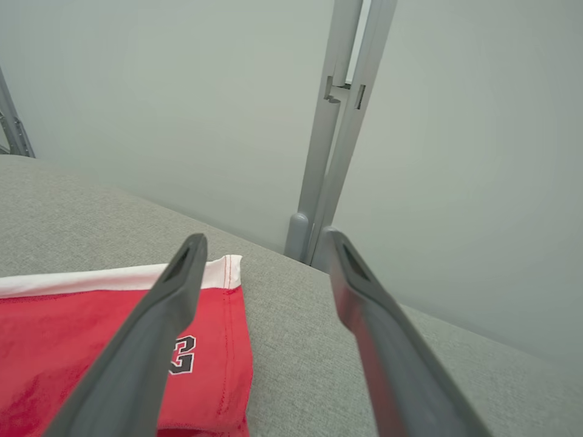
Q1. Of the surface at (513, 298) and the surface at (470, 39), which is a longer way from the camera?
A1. surface at (513, 298)

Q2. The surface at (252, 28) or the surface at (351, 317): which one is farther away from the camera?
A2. surface at (252, 28)

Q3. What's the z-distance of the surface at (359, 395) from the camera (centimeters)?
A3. 22.5

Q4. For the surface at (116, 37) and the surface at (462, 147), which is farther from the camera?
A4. surface at (116, 37)

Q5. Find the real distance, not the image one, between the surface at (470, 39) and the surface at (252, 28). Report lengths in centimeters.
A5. 31.0

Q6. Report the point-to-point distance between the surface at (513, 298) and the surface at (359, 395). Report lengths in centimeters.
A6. 44.1

